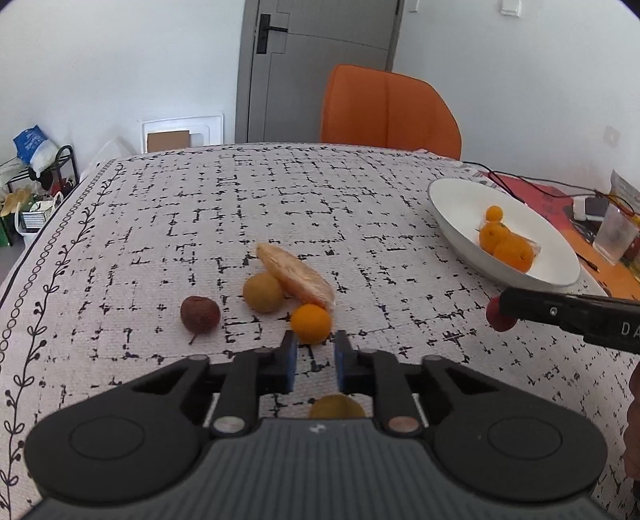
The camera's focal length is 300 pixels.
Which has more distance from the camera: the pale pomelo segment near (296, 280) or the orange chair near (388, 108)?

the orange chair

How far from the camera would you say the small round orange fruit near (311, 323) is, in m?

0.170 m

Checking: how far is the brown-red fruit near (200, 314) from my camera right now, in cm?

16.5 cm

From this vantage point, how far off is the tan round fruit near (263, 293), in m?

0.185 m

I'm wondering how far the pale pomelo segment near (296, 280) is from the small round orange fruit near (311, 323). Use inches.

1.2 in

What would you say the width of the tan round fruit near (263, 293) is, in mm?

25 mm

